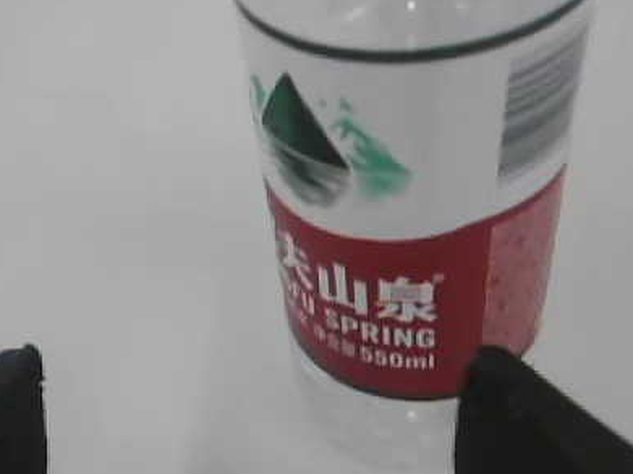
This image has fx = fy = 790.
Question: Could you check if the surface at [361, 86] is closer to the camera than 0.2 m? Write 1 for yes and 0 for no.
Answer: 1

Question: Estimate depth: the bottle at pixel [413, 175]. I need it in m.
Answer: 0.133 m

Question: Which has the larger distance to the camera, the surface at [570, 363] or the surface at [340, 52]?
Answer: the surface at [570, 363]

